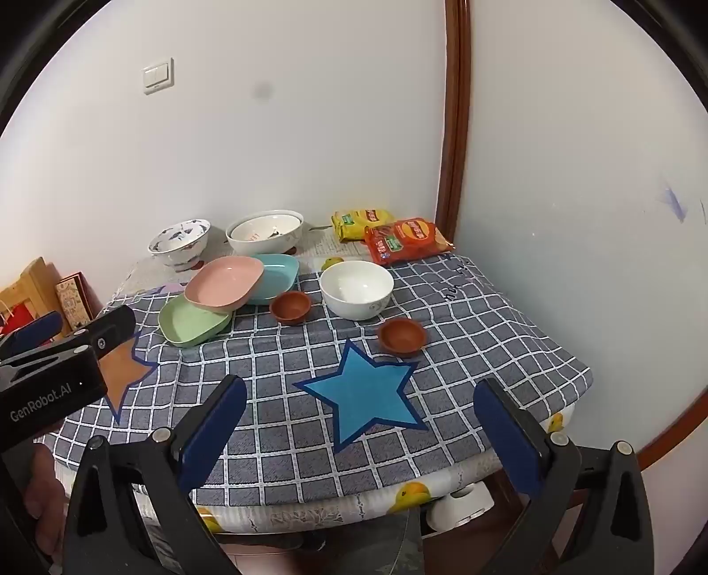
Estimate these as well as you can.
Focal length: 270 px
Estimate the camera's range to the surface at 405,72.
54.7 cm.
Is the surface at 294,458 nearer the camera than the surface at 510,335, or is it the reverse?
The surface at 294,458.
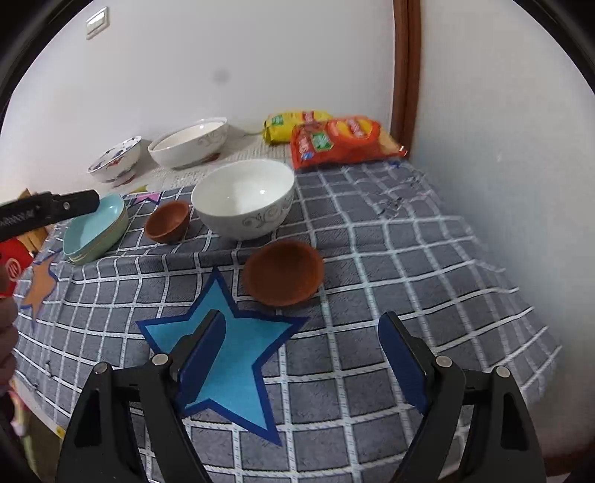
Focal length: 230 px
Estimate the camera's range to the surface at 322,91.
48.3 cm.
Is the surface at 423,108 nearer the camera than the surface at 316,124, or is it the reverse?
The surface at 316,124.
